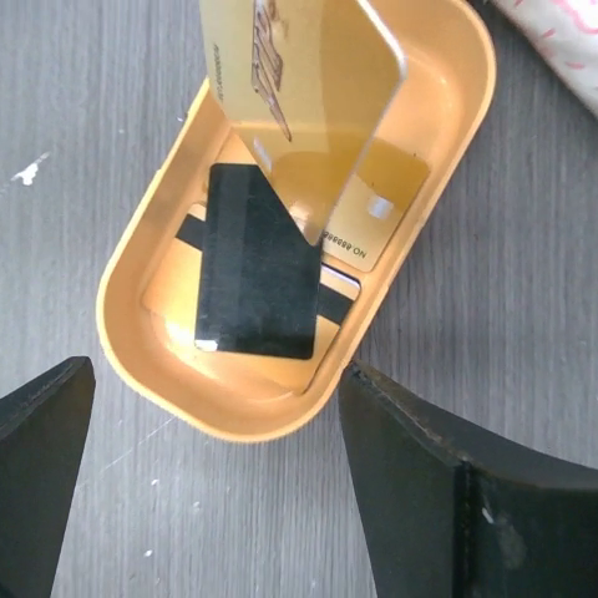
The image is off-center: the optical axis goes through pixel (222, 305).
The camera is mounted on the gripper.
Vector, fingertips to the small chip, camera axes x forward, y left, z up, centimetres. (8.5, -7.2, 6.4)
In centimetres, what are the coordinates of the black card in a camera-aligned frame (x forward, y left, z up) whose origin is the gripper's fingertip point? (9.3, -1.9, 3.5)
